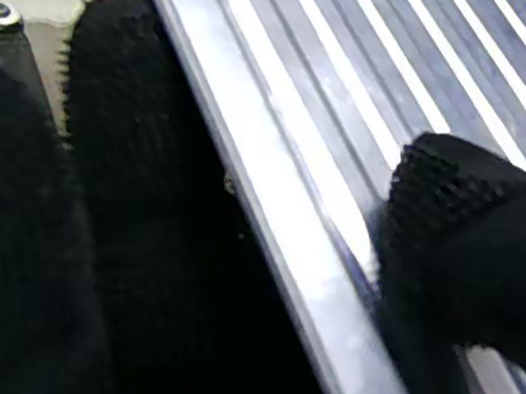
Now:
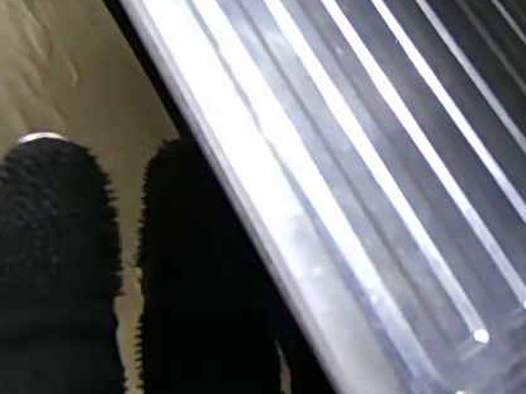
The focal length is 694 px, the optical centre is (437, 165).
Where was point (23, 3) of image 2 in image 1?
hidden
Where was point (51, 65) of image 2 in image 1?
hidden
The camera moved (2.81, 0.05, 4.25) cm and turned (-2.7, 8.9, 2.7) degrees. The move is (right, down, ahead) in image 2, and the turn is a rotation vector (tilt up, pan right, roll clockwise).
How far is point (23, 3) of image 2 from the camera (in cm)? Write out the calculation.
Same point in image 1: hidden, so can't triangulate
Estimated depth ≈ 20.1 cm
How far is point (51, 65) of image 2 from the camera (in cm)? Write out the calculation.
Same point in image 1: hidden, so can't triangulate
Estimated depth ≈ 19.4 cm
